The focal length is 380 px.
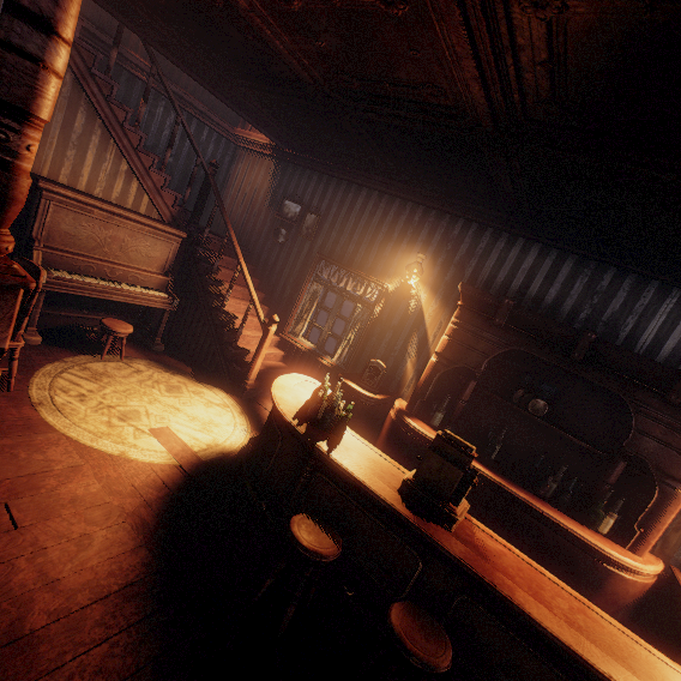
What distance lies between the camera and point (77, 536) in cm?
256

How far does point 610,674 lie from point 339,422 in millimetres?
2342

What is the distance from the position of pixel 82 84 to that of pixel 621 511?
26.9 ft

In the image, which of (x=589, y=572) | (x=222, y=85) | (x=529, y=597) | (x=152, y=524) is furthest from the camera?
(x=222, y=85)

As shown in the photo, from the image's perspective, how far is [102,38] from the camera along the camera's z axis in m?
5.70

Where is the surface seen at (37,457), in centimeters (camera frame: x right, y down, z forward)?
(-247, 96, 304)

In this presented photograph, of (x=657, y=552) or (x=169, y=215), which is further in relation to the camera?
(x=169, y=215)

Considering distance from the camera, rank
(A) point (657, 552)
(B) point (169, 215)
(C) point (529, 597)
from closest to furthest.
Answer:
(C) point (529, 597)
(A) point (657, 552)
(B) point (169, 215)

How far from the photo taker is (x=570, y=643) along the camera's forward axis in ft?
7.29

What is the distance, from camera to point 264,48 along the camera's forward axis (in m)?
3.76

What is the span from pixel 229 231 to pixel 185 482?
4089mm

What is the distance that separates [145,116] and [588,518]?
8.73 metres

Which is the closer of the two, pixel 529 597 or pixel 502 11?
pixel 502 11

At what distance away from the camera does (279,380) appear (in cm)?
425

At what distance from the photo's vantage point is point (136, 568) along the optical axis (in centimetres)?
253

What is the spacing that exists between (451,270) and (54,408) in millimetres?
5139

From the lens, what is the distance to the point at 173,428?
422 cm

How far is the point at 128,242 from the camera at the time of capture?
18.0ft

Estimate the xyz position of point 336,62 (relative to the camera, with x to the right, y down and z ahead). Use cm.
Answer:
(-4, -241, 342)

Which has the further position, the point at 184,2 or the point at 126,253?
the point at 126,253

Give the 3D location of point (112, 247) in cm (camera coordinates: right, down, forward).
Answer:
(-320, -129, 534)

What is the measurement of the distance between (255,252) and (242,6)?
15.3 feet

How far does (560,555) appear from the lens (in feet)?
13.2
